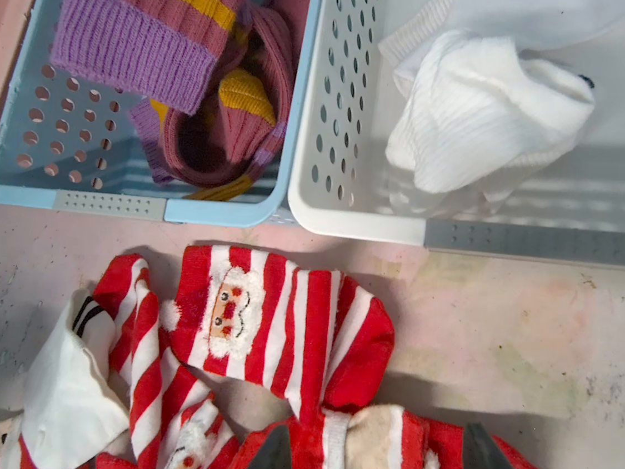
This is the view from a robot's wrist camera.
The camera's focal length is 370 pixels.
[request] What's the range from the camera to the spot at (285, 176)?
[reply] 177 millimetres or so.
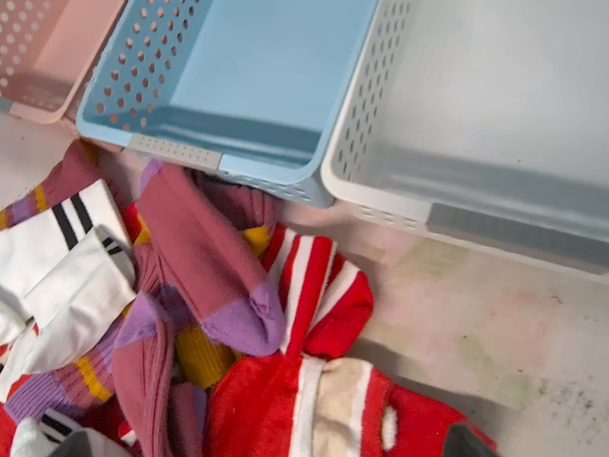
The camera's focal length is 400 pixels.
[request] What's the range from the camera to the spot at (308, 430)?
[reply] 261 millimetres or so.
